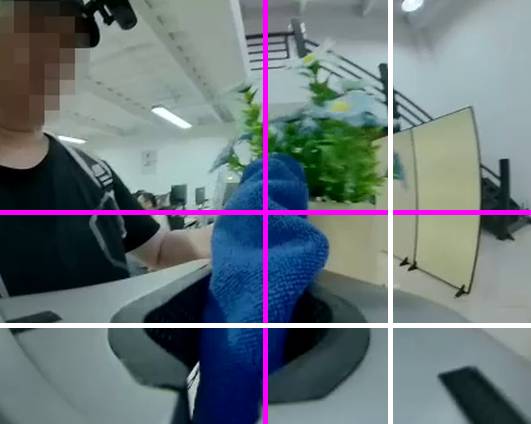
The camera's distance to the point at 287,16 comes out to 10.1 ft.
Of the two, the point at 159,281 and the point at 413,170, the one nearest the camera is the point at 159,281.
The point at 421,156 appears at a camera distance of 7.1 ft.
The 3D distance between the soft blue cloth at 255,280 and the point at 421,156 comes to 10.0 ft.
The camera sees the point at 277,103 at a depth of 9.5 ft.
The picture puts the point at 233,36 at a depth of 4.0 ft.
